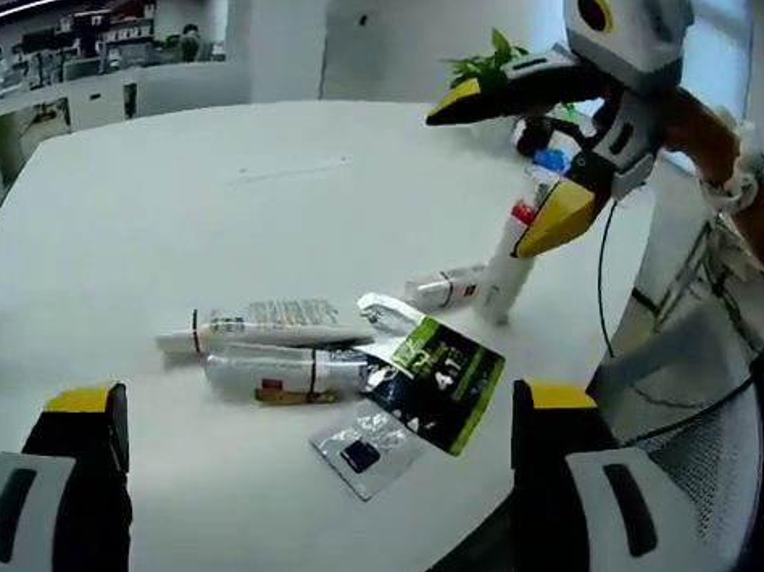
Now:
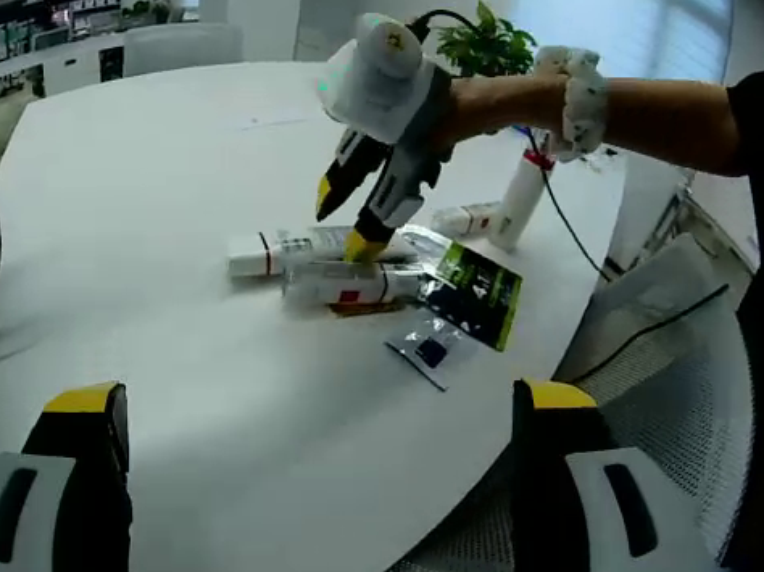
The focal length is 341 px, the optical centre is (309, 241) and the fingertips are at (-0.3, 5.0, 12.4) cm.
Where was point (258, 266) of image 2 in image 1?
[187, 345]
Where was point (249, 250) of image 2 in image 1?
[177, 328]
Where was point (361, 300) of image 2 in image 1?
[288, 389]
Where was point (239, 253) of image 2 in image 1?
[166, 331]
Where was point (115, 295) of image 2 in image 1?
[61, 359]
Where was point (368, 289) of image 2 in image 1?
[293, 379]
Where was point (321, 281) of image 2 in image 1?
[242, 366]
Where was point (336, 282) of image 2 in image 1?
[257, 369]
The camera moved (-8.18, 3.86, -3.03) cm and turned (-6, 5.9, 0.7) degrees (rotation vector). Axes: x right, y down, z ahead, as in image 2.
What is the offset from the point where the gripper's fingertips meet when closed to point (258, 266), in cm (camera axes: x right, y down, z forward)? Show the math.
In image 1: (187, 345)
Lens distortion: too large to triangulate
Depth by eye ≈ 28.2 cm
Right of the camera = (x - centre x) × depth / focal length = (258 - 309) × 28.2 / 341 = -4.2 cm
Down from the camera = (y - centre y) × depth / focal length = (266 - 241) × 28.2 / 341 = 2.1 cm
Offset = (right, down, depth) - fingertips = (-4.2, 2.1, 28.2) - (-0.3, 5.0, 12.4) = (-3.9, -2.9, 15.8) cm
Between the fingers? no
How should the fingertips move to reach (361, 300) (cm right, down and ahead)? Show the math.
In image 1: (288, 389)
Lens distortion: small
Without the rotation = (288, 389) rotated by (6, -5.9, -0.7) degrees = (255, 350)
Parallax in x = 255 - 361 = -106 px
Pixels from centre = 255 - 309 = -54 px
Depth = (focal length × move right - pixels from centre × move ahead) / parallax = (341 × (-8.18) - (-54) × (-3.03)) / (-106) = (-2789.38 - 163.62) / (-106) = -2953 / (-106) = 27.9 cm
Right of the camera = (x - centre x) × depth / focal length = (361 - 309) × 27.9 / 341 = 4.3 cm
Down from the camera = (y - centre y) × depth / focal length = (300 - 241) × 27.9 / 341 = 4.8 cm
Offset = (right, down, depth) - fingertips = (4.3, 4.8, 27.9) - (-0.3, 5.0, 12.4) = (4.6, -0.2, 15.5) cm
Between the fingers? no
